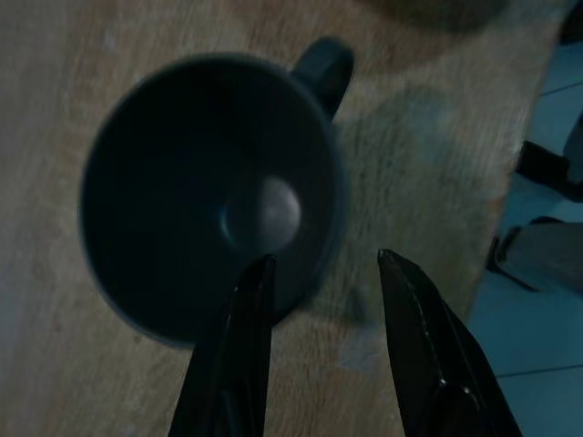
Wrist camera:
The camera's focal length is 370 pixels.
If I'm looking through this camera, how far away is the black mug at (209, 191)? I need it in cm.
16.9 centimetres.
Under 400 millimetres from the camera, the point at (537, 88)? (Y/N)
Y.
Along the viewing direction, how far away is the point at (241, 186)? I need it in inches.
6.7 inches.
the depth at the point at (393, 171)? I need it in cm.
17.2 centimetres.
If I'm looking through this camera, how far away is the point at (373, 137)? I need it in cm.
17.6 centimetres.
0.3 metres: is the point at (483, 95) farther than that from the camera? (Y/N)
N.
